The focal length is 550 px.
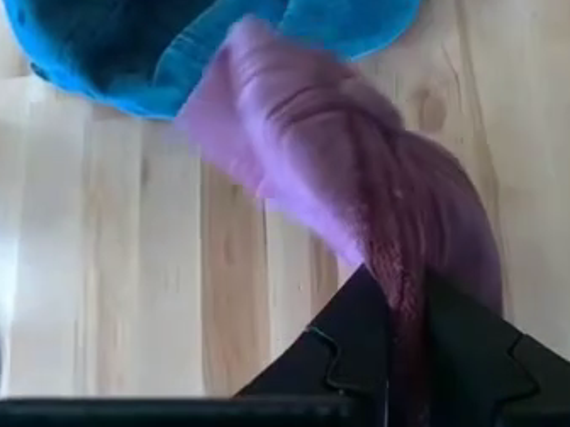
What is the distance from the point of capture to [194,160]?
37.5 cm

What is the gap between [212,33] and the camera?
0.323 meters

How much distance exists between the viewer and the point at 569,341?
0.928 ft

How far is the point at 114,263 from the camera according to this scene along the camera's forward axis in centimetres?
37.8

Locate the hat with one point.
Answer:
(343, 156)

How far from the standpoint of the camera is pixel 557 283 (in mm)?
290

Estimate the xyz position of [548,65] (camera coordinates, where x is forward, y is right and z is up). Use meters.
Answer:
(0.314, 0.160, 0.091)

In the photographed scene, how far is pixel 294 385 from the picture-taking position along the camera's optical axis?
0.202ft

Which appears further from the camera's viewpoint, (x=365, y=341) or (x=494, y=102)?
(x=494, y=102)

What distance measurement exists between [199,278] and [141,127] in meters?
0.115

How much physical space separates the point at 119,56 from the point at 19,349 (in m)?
0.203

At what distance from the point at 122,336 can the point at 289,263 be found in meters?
0.117

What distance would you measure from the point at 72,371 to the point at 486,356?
0.354 m

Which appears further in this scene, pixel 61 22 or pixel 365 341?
pixel 61 22

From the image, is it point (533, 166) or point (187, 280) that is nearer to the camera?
point (533, 166)

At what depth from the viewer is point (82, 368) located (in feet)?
1.213

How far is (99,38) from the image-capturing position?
13.54 inches

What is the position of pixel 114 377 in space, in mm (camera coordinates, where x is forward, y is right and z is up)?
(362, -105, -102)
